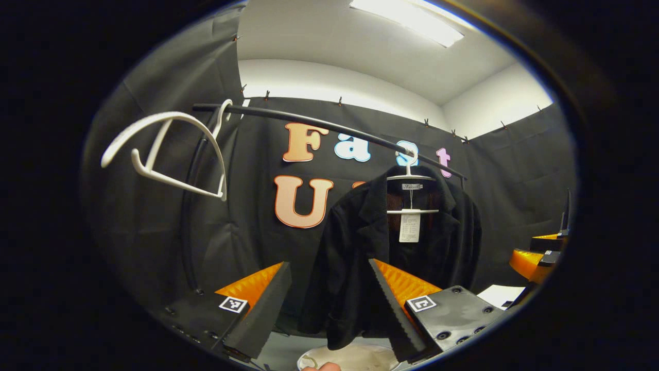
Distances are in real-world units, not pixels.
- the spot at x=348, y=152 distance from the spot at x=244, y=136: 0.697 m
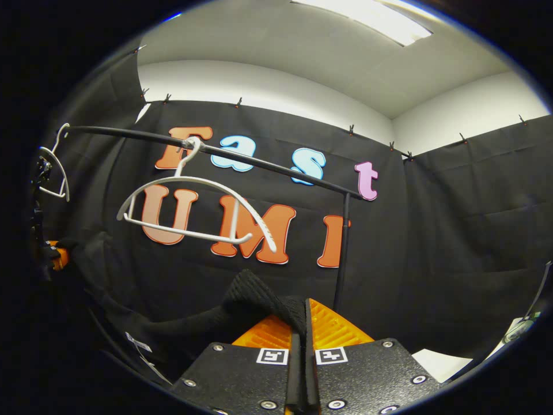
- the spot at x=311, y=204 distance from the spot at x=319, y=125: 0.622 m
